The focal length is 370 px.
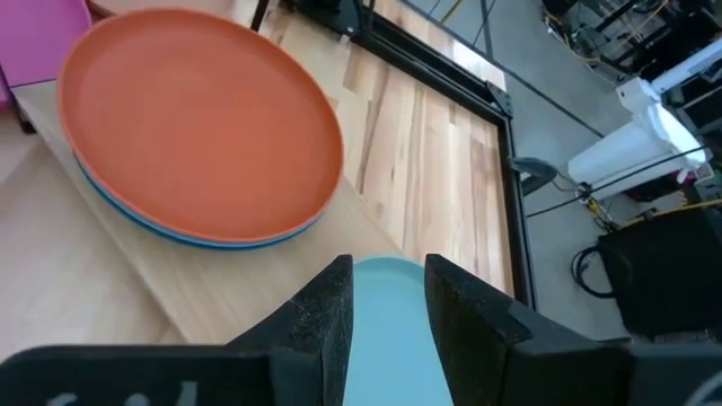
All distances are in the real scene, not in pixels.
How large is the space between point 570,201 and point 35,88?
2510mm

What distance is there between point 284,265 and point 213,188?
0.263ft

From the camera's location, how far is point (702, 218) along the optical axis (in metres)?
1.741

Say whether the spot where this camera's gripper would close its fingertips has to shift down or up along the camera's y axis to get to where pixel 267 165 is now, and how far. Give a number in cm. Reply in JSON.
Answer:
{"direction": "up", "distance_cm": 5.0}

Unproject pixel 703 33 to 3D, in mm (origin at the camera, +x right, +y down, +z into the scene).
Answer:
(3093, -1537, 3253)

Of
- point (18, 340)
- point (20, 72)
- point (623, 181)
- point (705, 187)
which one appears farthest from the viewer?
point (705, 187)

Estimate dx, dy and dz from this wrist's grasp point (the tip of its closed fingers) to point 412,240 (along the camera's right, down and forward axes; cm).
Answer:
(5.2, 2.4, 31.6)

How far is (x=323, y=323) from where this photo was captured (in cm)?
6.4

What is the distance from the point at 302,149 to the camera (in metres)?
0.313

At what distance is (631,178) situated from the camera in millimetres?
2273

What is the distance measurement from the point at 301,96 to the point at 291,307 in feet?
0.936

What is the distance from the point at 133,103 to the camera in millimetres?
252

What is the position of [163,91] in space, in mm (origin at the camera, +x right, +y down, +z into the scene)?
(-145, -84, 268)

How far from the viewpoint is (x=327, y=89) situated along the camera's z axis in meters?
0.469

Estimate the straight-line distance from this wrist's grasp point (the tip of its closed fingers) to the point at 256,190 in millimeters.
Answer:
194

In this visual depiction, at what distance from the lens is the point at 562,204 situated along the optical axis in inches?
85.77

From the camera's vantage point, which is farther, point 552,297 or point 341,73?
point 552,297

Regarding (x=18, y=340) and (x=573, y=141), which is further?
(x=573, y=141)

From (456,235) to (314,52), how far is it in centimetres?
30.6

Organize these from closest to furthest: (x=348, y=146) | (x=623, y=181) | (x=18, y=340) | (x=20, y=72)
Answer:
(x=18, y=340) < (x=20, y=72) < (x=348, y=146) < (x=623, y=181)

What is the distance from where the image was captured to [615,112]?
3394 mm

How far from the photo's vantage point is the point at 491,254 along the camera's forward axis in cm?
48.3

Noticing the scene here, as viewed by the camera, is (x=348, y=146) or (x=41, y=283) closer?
(x=41, y=283)

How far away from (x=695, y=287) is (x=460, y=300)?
7.594 ft

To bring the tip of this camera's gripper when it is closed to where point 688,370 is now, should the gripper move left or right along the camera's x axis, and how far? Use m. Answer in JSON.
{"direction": "right", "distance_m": 0.021}

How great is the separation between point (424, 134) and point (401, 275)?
274mm

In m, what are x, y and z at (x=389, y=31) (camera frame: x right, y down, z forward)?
(0.049, -0.275, 0.576)
